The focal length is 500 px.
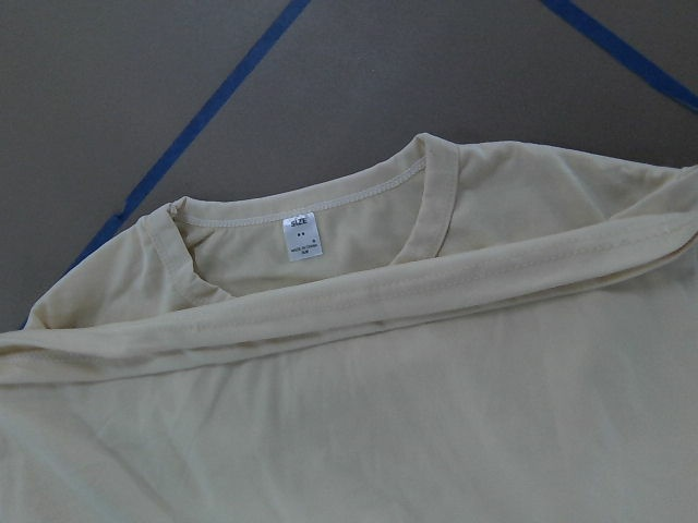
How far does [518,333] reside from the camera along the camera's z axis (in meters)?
0.269

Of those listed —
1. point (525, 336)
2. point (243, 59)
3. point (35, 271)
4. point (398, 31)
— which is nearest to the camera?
point (525, 336)

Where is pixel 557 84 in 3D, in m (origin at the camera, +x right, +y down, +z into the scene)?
(0.112, -0.095, 0.272)

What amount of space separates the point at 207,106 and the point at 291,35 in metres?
0.068

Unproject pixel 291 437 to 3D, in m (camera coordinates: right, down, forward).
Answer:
(-0.034, 0.103, 0.291)

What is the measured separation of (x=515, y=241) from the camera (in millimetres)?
272

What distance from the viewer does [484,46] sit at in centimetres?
28.2

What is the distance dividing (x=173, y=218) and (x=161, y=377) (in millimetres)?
99

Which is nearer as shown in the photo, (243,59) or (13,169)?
(243,59)

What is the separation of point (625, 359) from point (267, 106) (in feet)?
0.805

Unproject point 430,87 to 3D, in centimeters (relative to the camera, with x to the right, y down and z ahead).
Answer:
(4.6, -9.8, 28.8)

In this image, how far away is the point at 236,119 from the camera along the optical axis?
0.313 meters

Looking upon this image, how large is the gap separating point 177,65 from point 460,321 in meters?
0.239

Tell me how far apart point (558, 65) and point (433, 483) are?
23.6 cm

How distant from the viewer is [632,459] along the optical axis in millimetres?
254

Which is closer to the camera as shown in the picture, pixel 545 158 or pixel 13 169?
pixel 545 158

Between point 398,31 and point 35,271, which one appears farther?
point 35,271

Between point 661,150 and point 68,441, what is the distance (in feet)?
1.270

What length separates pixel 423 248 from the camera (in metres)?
0.283

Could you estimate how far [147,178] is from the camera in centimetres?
32.4

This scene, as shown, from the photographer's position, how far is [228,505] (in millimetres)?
297

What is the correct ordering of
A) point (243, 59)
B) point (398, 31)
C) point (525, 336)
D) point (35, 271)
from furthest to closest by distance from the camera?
point (35, 271) > point (243, 59) > point (398, 31) > point (525, 336)

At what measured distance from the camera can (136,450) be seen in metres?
0.313
